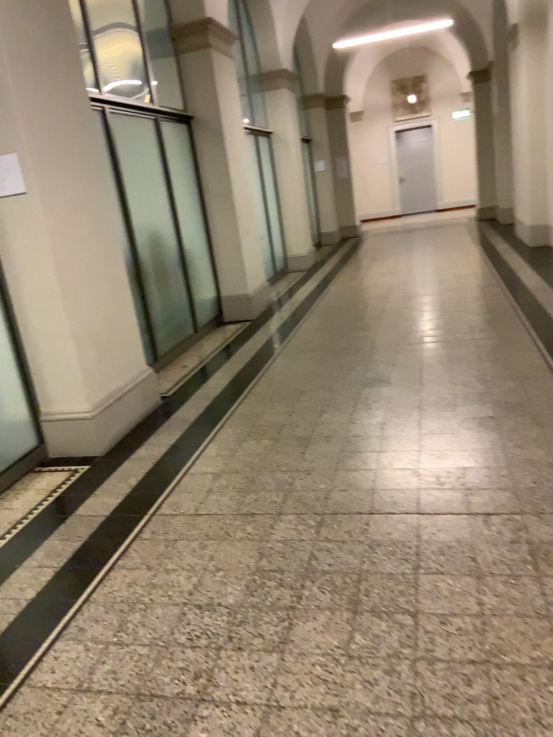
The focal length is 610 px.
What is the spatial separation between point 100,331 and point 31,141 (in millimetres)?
1137

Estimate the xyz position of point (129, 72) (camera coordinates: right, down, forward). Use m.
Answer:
(-1.16, -2.30, 4.89)

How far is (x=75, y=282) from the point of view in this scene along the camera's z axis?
3531 mm

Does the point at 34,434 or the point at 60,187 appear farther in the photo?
the point at 34,434

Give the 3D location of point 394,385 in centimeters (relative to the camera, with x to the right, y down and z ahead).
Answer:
(80, 17, 409)

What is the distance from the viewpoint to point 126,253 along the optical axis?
4098mm

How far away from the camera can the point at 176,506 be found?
9.55 ft

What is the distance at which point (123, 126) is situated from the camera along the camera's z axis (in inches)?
191

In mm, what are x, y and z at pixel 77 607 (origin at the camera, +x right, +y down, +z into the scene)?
(-729, 912, 2264)

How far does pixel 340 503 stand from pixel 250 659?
0.95 meters

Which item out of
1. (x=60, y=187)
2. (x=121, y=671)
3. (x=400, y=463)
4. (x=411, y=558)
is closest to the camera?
(x=121, y=671)

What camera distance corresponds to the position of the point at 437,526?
2443mm

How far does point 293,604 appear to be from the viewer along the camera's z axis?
2.11 m

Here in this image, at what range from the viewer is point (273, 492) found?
291 centimetres

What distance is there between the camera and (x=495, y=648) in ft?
5.91

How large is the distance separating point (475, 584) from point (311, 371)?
106 inches

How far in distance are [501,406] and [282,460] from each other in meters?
1.33

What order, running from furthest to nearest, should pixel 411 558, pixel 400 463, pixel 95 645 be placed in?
pixel 400 463 > pixel 411 558 > pixel 95 645

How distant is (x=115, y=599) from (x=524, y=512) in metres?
1.63

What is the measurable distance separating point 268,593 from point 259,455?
1194 millimetres

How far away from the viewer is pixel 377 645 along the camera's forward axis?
6.16 ft

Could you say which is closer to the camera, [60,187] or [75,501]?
[75,501]

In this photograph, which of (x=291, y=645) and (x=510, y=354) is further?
(x=510, y=354)
